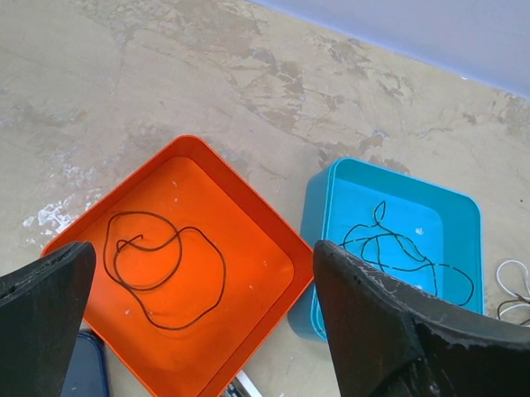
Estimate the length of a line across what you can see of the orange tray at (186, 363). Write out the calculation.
Actual size ≈ 19.4 cm
Opposite edges: (107, 343), (262, 201)
Size in the image = √((262 − 107)² + (343 − 201)²) = 210 px
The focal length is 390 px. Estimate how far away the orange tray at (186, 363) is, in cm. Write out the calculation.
Depth = focal length × actual size ÷ size in the image = 390 × 19.4 ÷ 210 = 36.0 cm
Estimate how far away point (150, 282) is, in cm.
37.3
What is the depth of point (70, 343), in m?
0.125
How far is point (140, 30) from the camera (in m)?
0.461
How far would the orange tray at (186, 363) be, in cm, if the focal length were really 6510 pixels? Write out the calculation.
Depth = focal length × actual size ÷ size in the image = 6510 × 19.4 ÷ 210 = 601.4 cm
